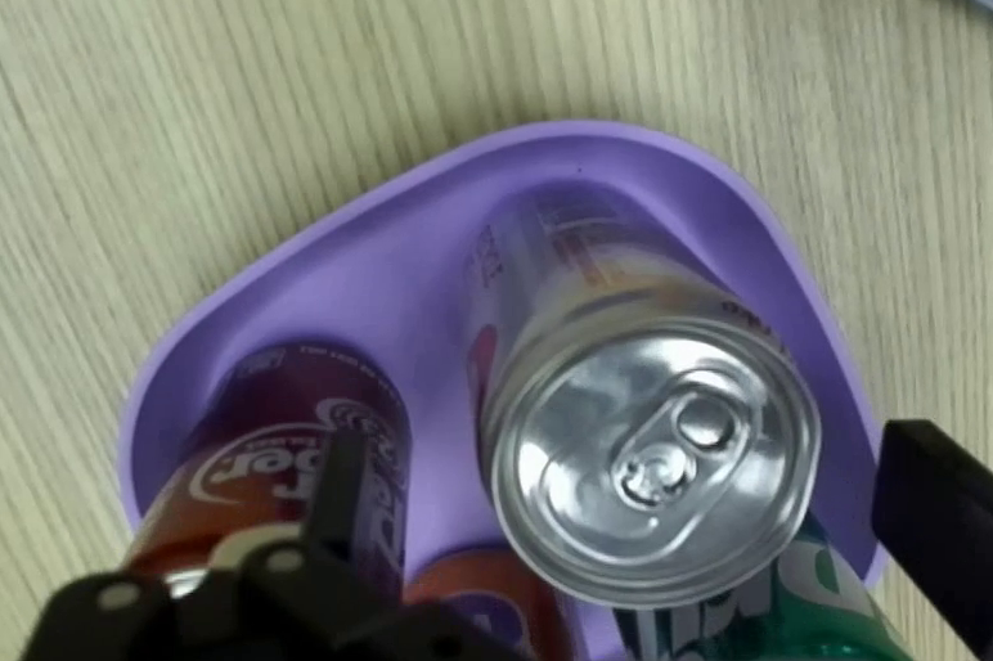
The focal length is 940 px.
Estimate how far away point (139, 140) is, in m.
0.237
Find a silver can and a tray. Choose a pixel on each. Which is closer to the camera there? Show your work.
Silver can: pixel (648, 427), depth ≈ 14.8 cm
Tray: pixel (356, 286), depth ≈ 24.9 cm
Comparison: 14.8 < 24.9
Answer: silver can
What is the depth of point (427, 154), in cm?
24.0
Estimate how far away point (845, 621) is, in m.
0.185
